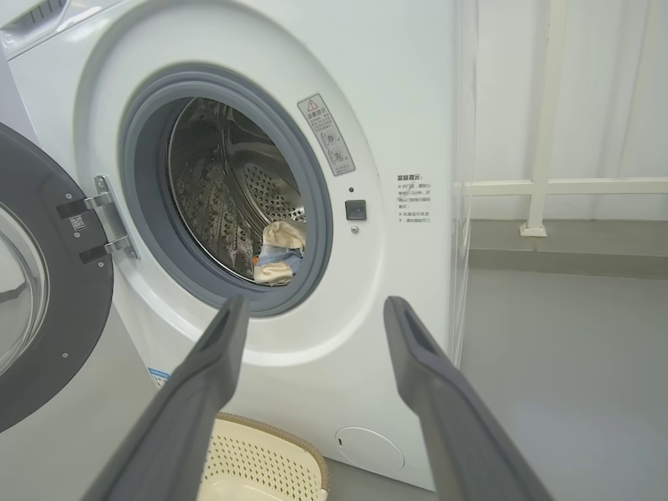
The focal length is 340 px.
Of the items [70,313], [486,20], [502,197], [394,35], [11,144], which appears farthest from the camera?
[502,197]

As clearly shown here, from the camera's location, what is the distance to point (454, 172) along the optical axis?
0.29 metres

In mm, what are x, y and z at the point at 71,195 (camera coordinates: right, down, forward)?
(-350, -73, 416)

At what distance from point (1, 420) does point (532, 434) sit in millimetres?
784

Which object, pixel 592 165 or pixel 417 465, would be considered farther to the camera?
pixel 592 165

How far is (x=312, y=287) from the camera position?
41.3 cm

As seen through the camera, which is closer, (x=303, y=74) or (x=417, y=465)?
(x=303, y=74)

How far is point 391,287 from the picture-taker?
0.35m

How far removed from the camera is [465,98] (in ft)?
1.06

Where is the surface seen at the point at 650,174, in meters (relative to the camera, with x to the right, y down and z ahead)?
(0.832, -0.201, 0.934)

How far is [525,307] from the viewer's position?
86.8 cm

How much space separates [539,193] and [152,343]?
101.7 centimetres

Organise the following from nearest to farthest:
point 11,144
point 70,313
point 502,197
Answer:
point 11,144, point 70,313, point 502,197

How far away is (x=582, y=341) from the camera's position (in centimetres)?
74.5

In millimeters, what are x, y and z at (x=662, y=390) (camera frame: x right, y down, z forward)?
(567, 242, 608)

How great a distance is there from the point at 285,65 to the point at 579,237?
41.03 inches

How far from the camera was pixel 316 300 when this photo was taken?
417 millimetres

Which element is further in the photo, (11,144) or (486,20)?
(486,20)

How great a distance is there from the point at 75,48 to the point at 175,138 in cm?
15.1

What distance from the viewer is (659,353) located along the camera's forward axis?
27.00 inches

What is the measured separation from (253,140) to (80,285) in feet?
1.28

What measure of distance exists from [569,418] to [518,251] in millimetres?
509

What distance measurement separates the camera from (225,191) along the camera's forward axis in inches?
26.74
